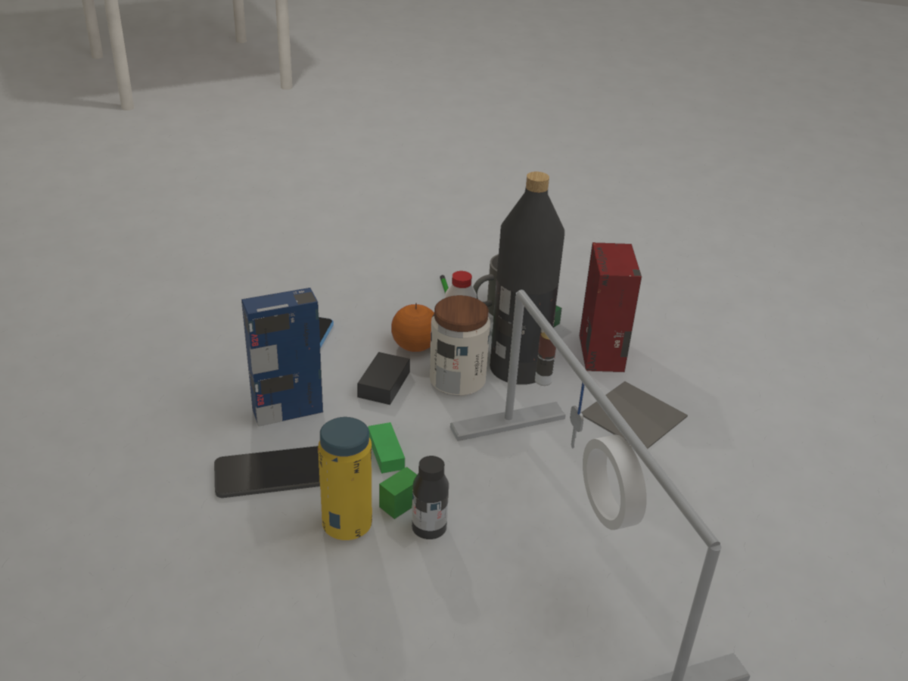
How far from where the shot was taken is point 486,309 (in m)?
1.32

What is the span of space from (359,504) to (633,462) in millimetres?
325

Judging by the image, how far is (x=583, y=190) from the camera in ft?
6.36

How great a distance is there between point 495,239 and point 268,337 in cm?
64.4

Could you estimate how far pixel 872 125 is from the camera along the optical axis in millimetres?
2296

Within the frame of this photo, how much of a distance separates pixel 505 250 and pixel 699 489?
1.321ft

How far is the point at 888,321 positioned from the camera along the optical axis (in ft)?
5.17

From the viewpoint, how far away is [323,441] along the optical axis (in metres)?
1.05

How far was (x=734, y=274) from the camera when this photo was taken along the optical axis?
1.68m

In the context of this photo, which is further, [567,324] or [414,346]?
[567,324]

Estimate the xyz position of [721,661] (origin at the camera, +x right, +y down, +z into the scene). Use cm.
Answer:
(27.9, 33.5, 99.6)

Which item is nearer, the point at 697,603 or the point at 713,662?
the point at 697,603

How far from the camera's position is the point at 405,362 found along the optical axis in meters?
1.38

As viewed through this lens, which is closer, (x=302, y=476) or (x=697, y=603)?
(x=697, y=603)

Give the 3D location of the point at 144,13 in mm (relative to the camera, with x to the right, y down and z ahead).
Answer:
(-904, -952, 2782)

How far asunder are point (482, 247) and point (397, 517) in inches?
27.14

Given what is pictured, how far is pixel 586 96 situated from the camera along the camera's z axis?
2.38 metres
